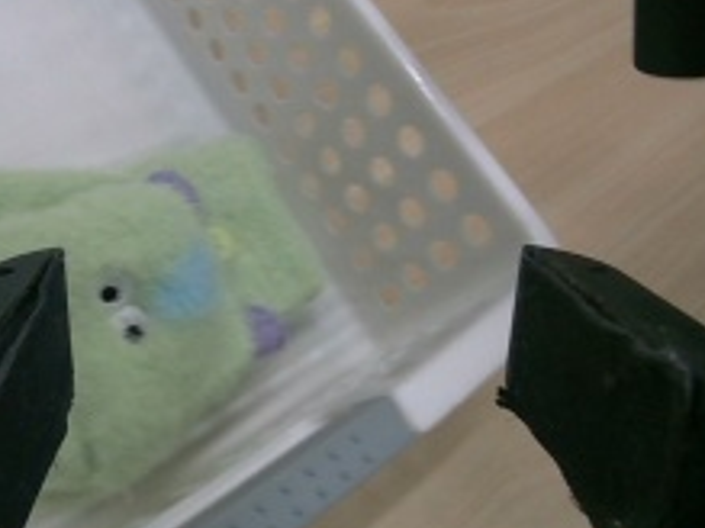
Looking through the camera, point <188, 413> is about 17 centimeters away.
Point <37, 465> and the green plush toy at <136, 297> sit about 9 centimeters from each other.
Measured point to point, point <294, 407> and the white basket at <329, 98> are 10 centimeters apart.
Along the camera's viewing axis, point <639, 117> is 36 centimeters out.
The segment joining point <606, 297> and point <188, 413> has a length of 11 centimeters.
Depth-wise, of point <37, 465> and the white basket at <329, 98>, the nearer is point <37, 465>.
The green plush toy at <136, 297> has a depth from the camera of 16 centimeters.
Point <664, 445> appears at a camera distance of 7 centimeters.
